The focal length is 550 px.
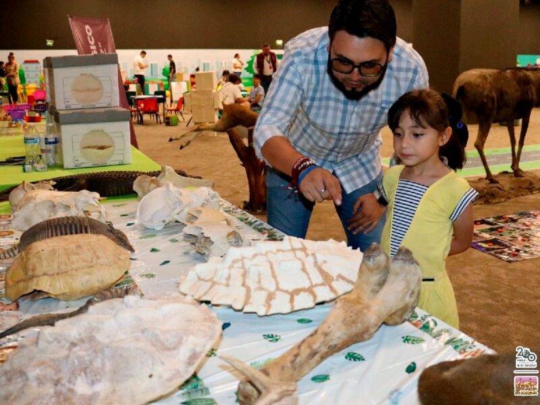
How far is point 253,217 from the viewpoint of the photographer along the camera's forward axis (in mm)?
2029

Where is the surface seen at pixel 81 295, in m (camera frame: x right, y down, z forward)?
(-0.44, 0.22, 1.30)

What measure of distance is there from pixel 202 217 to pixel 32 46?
16.2 metres

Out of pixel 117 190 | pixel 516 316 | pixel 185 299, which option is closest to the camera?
pixel 185 299

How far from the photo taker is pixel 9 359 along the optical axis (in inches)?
34.6

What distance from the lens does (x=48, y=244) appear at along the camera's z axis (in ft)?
4.38

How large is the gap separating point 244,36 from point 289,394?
1777 centimetres

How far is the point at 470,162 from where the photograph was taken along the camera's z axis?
24.2 feet

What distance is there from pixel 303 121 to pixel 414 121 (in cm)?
55

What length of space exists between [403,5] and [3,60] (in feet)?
41.8

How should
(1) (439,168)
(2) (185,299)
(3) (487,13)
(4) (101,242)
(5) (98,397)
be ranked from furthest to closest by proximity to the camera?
(3) (487,13), (1) (439,168), (4) (101,242), (2) (185,299), (5) (98,397)

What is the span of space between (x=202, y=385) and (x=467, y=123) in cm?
959

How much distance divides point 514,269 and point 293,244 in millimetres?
2615

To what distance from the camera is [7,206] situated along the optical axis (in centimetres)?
224

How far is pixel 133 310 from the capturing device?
0.98 meters

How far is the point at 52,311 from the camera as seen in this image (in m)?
1.27

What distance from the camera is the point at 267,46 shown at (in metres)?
11.4

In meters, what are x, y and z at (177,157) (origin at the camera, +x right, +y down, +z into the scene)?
(-1.34, -0.65, 8.00)

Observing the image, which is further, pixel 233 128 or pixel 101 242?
pixel 233 128

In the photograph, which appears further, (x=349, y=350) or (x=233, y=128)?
(x=233, y=128)

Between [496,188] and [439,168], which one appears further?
[496,188]

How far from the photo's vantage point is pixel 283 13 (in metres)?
17.9

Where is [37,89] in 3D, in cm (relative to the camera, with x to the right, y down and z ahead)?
(-459, -223, 1088)
